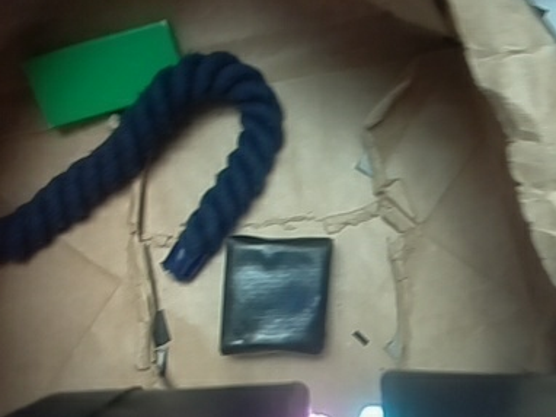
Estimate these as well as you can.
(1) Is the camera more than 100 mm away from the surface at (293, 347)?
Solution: Yes.
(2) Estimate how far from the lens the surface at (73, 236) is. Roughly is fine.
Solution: 215 mm.
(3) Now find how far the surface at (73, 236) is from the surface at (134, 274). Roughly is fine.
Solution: 32 mm.
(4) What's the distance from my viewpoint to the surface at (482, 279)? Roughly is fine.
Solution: 195 mm.
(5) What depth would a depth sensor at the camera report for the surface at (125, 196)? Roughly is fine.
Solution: 216 mm.
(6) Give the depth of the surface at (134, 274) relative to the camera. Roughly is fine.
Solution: 210 mm.
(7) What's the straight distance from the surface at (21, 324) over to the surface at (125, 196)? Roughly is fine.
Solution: 72 mm.
